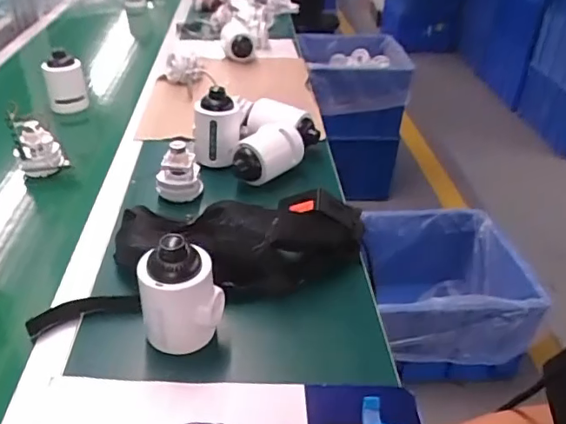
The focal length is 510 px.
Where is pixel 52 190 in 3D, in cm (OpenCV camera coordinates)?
(-38.4, -3.6, 82.6)

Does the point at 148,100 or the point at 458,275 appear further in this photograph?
the point at 458,275

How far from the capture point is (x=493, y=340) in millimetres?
1297

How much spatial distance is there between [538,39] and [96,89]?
1.851 metres

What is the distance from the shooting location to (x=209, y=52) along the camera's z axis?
121.2 centimetres

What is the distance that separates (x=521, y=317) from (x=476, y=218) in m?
0.358

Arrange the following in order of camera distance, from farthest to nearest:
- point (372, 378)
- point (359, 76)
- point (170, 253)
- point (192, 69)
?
point (359, 76), point (192, 69), point (372, 378), point (170, 253)

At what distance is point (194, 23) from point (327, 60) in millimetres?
544

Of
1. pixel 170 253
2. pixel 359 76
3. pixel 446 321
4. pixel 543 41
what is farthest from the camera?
pixel 543 41

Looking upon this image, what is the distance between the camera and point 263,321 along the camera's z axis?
60.3cm

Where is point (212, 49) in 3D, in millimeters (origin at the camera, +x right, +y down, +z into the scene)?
(-167, -384, 1196)

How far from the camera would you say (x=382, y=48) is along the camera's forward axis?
1.691 meters

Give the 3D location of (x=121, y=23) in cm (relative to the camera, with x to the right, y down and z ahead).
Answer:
(-54.6, -63.6, 168.6)

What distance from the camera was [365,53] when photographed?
65.93 inches

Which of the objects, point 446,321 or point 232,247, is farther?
point 446,321

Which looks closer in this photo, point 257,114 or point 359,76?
point 257,114

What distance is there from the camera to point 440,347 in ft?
4.337

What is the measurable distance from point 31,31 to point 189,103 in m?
0.677

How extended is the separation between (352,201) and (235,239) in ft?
4.787

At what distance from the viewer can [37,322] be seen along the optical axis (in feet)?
1.825

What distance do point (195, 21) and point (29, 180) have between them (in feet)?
2.370

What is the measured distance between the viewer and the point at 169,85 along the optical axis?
3.641 feet

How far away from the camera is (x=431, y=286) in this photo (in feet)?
5.574
